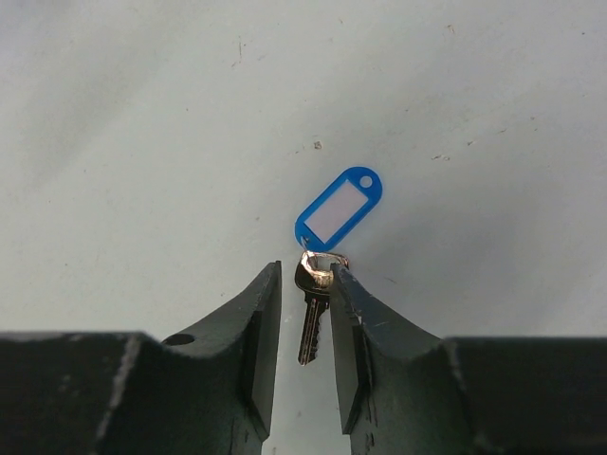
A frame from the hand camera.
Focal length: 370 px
What would the camera-frame (x right, y down, z forward) coordinates of the blue tag be, in metres, if you shifted the origin to the gripper's fingertips?
[0.007, -0.018, 0.027]
If the gripper had to move its fingertip point to the key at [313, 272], what x, y, z displacement in metres along the camera axes (x right, y down, z forward) would that be?
[0.004, 0.003, 0.023]
